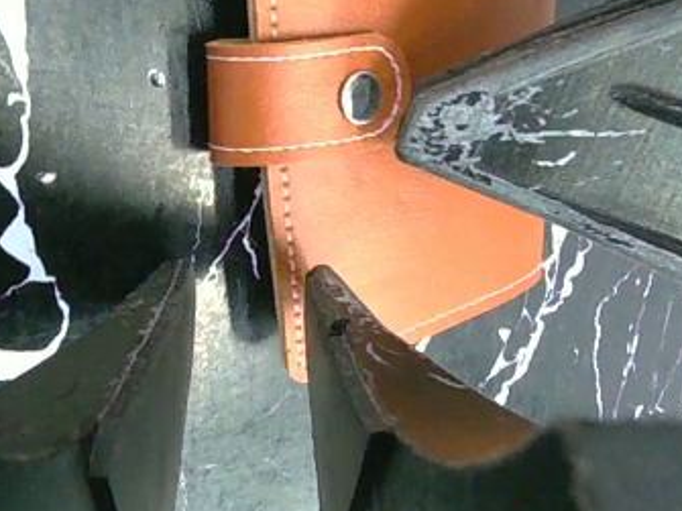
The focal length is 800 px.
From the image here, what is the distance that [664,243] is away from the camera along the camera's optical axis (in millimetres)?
137

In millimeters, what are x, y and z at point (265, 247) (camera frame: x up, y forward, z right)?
(2, 162, -16)

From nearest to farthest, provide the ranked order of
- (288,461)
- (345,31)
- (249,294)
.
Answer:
1. (345,31)
2. (249,294)
3. (288,461)

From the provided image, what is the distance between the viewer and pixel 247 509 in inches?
7.12

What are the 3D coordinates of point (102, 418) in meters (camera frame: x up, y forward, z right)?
(-0.016, 0.076, -0.023)

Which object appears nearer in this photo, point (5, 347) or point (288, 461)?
point (5, 347)

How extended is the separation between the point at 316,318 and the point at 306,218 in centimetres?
3.1

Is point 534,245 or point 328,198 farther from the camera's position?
point 534,245

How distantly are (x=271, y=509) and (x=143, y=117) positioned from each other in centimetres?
9.7

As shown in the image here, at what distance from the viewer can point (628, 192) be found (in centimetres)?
13.6

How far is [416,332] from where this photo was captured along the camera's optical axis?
179 mm

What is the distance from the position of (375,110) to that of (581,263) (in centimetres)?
11.5

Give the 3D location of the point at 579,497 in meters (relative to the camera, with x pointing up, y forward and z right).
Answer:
(-0.010, 0.037, 0.010)

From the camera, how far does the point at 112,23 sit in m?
0.128

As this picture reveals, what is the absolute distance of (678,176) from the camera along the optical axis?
134 millimetres

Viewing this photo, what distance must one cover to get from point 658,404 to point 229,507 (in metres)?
0.178

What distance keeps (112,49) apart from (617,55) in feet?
0.269

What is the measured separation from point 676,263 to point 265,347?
0.081 meters

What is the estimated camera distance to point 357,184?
15.5 cm

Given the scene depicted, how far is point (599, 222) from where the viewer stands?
0.136 metres

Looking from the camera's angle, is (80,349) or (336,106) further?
(336,106)

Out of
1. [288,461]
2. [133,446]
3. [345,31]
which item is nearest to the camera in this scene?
[133,446]

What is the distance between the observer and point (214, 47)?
5.24 inches
